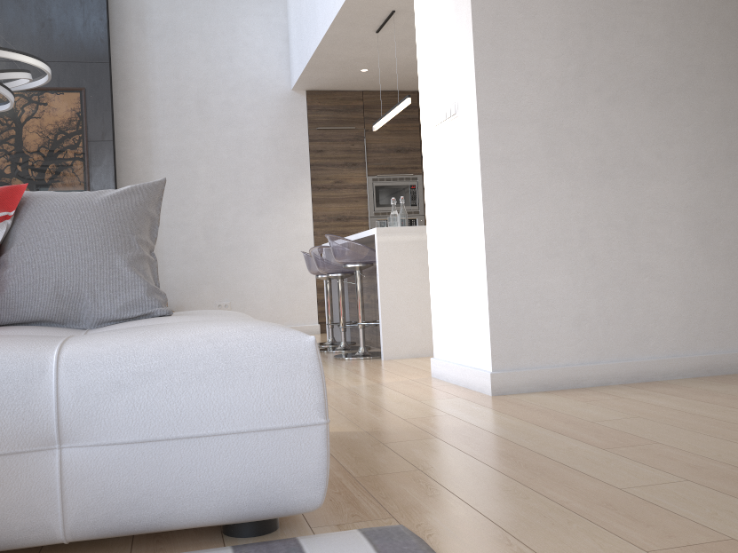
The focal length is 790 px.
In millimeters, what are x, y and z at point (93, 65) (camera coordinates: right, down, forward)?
(-2548, -1957, 7219)

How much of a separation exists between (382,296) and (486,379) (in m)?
1.76

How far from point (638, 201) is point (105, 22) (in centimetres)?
561

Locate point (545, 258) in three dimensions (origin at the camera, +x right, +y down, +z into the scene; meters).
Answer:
(0.76, -0.08, 3.40)

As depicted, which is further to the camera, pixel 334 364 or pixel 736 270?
pixel 334 364

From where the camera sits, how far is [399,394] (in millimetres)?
3492

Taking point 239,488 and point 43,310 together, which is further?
point 43,310

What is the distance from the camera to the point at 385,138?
8.23m

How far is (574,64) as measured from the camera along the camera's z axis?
3.45 meters

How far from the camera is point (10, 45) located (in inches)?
278

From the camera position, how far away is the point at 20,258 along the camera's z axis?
6.79 feet

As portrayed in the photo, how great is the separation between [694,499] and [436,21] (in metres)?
2.68

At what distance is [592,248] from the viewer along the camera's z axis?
346 centimetres

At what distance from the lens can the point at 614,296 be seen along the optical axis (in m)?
3.48

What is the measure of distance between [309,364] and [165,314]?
28.5 inches

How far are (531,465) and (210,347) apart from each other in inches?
39.1

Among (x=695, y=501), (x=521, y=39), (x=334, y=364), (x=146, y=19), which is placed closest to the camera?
(x=695, y=501)

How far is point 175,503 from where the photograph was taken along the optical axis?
1478 mm

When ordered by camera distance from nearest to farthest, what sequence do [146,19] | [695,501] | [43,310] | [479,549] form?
1. [479,549]
2. [695,501]
3. [43,310]
4. [146,19]

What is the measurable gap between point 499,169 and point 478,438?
133 cm

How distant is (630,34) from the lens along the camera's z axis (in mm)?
3523

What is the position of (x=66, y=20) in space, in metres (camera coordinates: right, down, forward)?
(-2.79, -2.36, 7.17)

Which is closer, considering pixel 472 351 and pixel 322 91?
pixel 472 351
